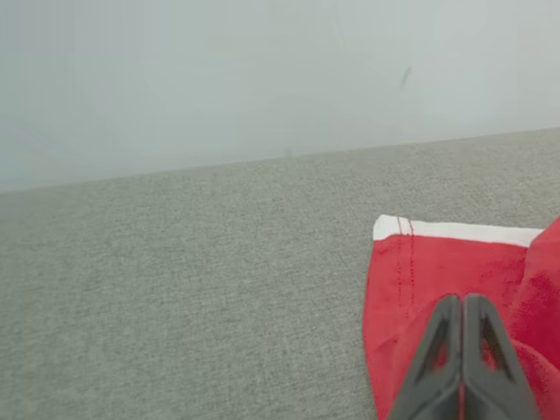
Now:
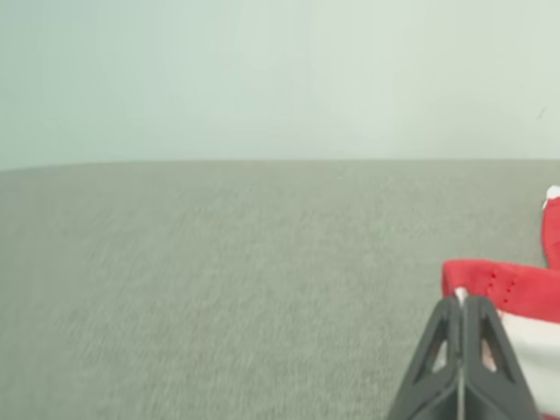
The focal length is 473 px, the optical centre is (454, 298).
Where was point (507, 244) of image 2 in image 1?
[309, 354]
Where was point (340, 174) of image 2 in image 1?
[52, 227]
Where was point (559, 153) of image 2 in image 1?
[431, 133]
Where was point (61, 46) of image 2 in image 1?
out of view
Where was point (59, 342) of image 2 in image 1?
out of view
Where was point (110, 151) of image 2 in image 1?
out of view
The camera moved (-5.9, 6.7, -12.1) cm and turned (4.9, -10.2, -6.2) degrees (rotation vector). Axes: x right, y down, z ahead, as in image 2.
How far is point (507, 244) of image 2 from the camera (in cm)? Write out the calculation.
Match in image 1: (309, 354)
Lens distortion: small
With the camera's turn undone = (309, 354) rotated by (-4.9, 10.2, 6.2) degrees = (389, 381)
Parallax in y = 381 − 244 = 137 px
Pixels from centre = 381 − 298 = 83 px
Depth = (focal length × move down − pixels from centre × move ahead) / parallax = (473 × 6.7 − 83 × (-12.1)) / 137 = (3169.1 − (-1004.3)) / 137 = 4173.4 / 137 = 30.5 cm
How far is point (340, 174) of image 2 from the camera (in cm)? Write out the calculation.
Match in image 1: (52, 227)
Lens distortion: too large to triangulate
Depth by eye ≈ 38.2 cm
